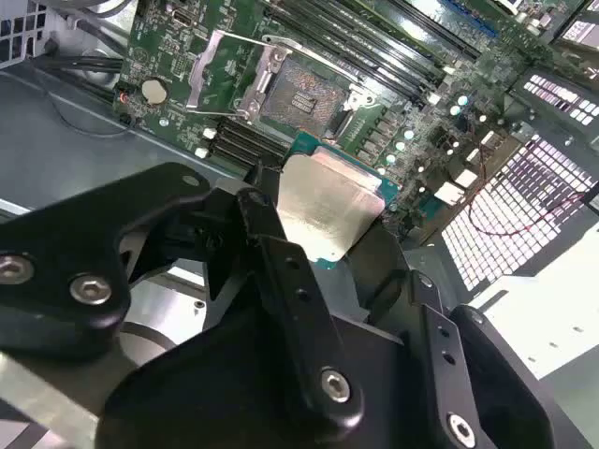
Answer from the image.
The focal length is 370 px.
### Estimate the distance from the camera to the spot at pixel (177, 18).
About 26.7 cm.

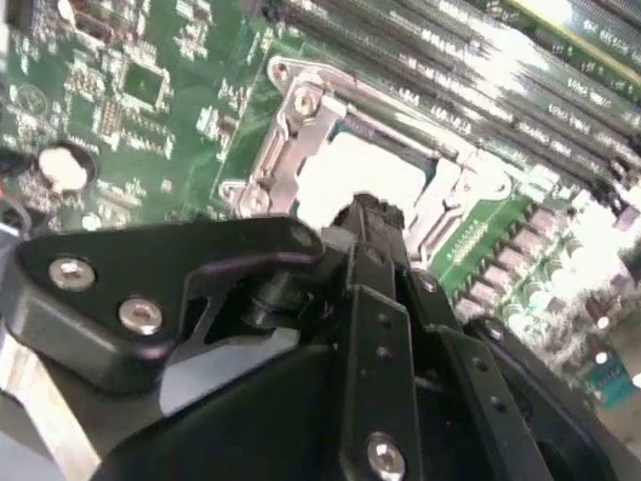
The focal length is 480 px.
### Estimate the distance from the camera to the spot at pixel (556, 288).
About 20.9 cm.

